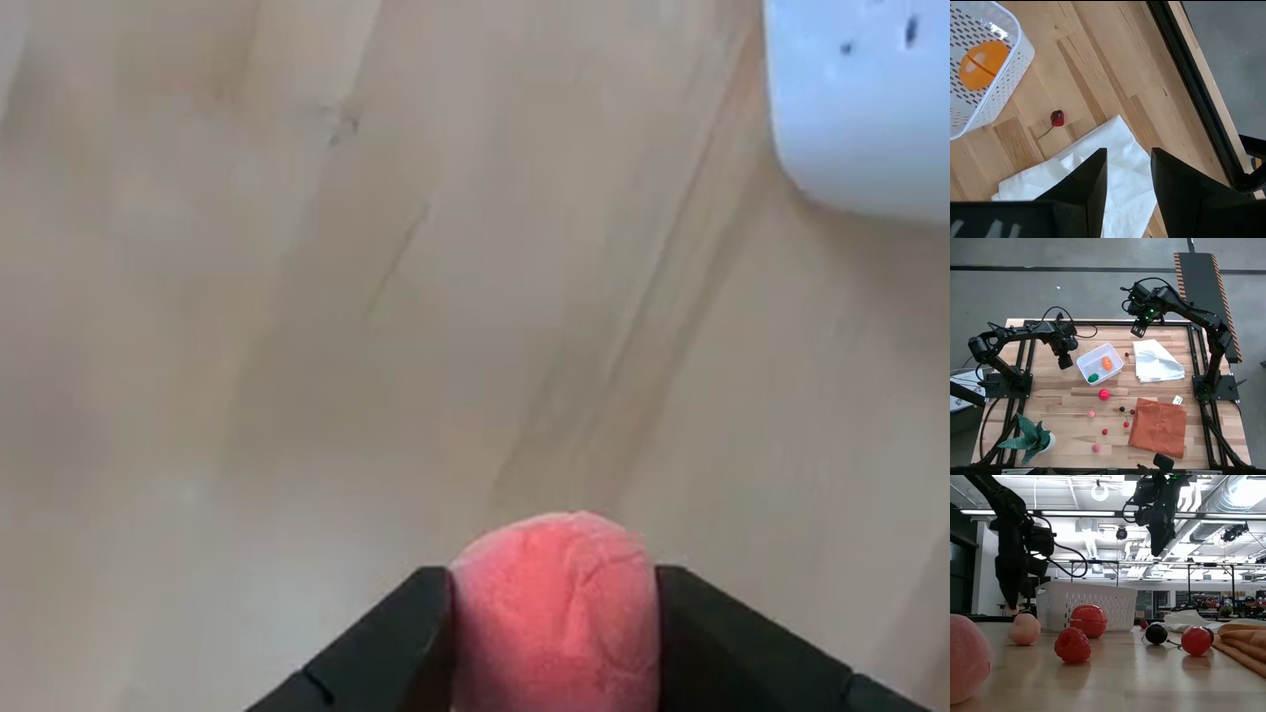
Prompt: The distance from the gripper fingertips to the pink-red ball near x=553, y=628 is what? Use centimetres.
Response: 1.5 centimeters

